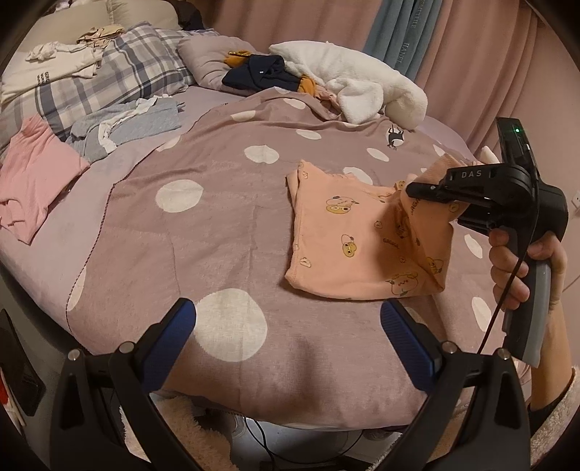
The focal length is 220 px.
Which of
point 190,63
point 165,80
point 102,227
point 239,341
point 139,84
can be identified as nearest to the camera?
point 239,341

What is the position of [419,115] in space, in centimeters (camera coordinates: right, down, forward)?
(43.8, -41.0, 58.0)

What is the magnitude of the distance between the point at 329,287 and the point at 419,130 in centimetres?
91.5

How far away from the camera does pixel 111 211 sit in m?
0.211

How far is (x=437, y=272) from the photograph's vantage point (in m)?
0.210

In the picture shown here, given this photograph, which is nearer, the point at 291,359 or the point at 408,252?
the point at 291,359

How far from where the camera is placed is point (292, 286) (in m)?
0.216

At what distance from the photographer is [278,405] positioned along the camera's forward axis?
0.149 metres

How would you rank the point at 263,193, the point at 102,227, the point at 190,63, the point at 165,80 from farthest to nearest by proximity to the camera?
the point at 190,63, the point at 165,80, the point at 263,193, the point at 102,227

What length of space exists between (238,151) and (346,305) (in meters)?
0.306

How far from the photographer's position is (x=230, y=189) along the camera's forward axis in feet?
0.956

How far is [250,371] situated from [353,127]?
64.8 centimetres

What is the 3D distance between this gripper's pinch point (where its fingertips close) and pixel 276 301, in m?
0.076

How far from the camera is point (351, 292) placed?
0.711 ft

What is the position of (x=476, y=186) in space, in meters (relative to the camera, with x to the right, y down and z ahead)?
(0.144, -0.039, 0.124)

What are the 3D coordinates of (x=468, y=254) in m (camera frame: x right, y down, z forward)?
(0.365, 0.037, 0.348)

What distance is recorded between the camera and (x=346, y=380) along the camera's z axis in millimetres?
166

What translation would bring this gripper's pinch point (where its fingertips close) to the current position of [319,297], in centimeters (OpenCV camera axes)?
(2.9, 2.6, 8.4)

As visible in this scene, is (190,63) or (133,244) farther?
(190,63)

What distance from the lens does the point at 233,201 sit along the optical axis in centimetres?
27.6

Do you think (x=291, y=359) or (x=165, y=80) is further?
(x=165, y=80)

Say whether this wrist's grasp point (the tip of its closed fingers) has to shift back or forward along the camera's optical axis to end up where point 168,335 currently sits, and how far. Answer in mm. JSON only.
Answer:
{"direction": "back", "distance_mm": 53}

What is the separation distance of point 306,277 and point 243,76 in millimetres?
695

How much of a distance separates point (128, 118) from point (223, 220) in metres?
0.398

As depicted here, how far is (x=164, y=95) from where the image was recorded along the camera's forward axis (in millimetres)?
457

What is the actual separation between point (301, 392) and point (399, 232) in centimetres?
22.5

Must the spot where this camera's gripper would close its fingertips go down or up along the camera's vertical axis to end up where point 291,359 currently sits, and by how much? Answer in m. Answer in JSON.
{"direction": "down", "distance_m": 0.071}
